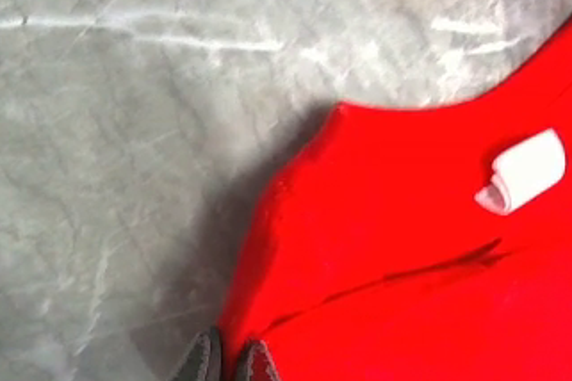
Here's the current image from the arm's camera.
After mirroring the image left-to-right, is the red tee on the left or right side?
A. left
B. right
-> A. left
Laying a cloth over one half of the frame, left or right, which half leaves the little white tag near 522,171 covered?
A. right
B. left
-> A. right
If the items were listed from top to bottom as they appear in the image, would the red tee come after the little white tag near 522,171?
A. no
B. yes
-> B. yes
